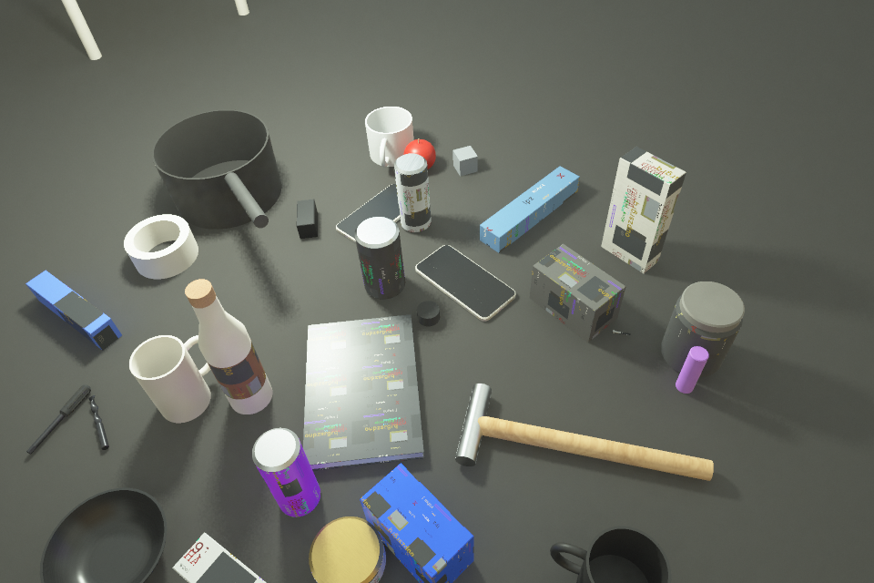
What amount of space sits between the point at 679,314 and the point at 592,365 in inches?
5.61

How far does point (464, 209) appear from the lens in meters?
1.144

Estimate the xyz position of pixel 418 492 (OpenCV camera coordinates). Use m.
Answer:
(-0.021, 0.226, 0.721)

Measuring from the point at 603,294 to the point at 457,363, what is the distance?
229 millimetres

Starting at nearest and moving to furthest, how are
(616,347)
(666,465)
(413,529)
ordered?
(413,529)
(666,465)
(616,347)

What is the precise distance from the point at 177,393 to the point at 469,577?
0.436m

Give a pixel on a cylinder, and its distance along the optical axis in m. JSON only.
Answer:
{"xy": [692, 369], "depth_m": 0.837}

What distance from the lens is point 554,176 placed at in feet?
3.723

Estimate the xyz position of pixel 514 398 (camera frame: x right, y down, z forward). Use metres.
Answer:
(0.108, 0.148, 0.886)

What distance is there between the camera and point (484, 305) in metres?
0.986

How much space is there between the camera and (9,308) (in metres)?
1.037

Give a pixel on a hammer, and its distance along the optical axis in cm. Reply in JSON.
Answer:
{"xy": [566, 442], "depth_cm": 81.4}

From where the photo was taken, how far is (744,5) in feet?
5.206

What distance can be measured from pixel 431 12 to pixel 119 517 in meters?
1.355

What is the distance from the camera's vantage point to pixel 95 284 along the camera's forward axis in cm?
106.3

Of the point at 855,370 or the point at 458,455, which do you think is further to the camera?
the point at 855,370

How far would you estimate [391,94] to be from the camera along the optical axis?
1.396 meters

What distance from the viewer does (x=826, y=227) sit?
1.075 meters

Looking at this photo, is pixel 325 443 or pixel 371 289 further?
pixel 371 289
